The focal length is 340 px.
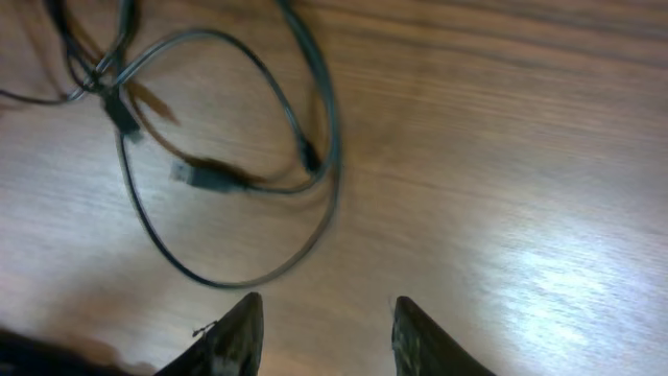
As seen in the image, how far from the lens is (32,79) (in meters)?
0.223

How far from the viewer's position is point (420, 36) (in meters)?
0.166

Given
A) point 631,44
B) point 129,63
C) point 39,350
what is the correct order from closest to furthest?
point 631,44 → point 129,63 → point 39,350

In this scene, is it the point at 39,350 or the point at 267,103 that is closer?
the point at 267,103

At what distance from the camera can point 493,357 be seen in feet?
0.740

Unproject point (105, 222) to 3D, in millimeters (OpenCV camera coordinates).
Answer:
(-171, 28, 256)

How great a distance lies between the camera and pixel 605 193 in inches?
6.84

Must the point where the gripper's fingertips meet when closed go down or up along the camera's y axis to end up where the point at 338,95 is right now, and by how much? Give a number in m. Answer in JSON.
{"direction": "up", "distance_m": 0.085}

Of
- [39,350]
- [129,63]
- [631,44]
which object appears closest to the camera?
[631,44]

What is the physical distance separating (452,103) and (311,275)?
0.141 m

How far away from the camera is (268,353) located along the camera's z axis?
27.0 centimetres

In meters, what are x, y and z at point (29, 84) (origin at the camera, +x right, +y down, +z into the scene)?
(-0.202, -0.069, 0.225)

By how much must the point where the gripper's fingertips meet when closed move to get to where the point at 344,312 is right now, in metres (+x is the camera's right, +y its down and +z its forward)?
(0.010, 0.054, 0.144)

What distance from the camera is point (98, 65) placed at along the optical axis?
20.9 cm

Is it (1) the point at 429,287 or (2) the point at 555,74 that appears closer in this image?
(2) the point at 555,74

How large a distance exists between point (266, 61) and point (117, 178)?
0.141 metres

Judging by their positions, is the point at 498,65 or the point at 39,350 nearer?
the point at 498,65

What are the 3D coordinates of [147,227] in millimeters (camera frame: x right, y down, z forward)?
(-135, 30, 248)

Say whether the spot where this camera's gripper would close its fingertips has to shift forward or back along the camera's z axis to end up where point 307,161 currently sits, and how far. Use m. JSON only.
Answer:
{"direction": "forward", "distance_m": 0.108}

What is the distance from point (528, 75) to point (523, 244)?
0.307ft

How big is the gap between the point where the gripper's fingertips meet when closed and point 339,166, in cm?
11.5

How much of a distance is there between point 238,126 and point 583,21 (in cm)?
18.1

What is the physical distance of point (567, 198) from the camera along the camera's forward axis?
179 millimetres

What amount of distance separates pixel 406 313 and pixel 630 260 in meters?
0.180

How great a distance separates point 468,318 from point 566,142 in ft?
0.399

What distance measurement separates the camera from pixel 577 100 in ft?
0.530

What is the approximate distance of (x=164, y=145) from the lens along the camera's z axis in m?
0.220
